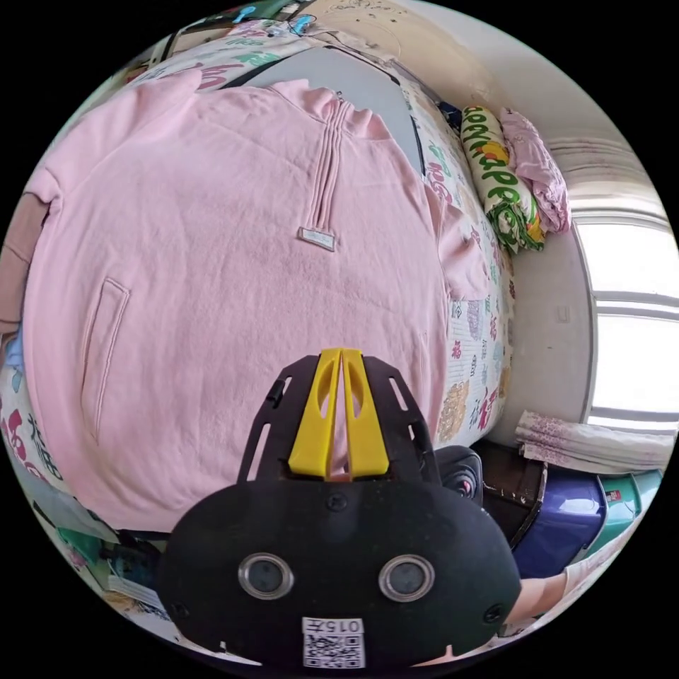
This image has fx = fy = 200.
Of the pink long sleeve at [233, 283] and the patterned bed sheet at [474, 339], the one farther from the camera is the patterned bed sheet.
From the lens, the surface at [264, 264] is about 15.9 centimetres away.
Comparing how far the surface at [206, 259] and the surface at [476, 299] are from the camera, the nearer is the surface at [206, 259].
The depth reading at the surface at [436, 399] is 33.6 centimetres.
